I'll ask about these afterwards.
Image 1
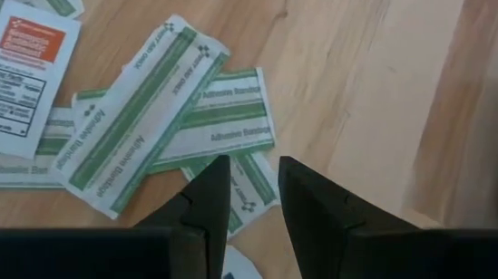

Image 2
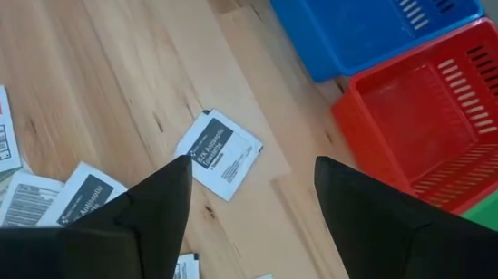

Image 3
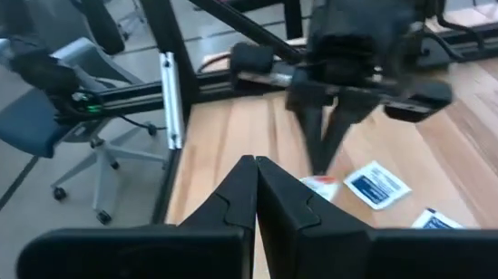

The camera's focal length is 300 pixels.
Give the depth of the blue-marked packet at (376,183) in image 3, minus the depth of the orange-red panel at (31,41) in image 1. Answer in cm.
20.2 cm
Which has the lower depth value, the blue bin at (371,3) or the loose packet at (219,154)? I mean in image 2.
the loose packet
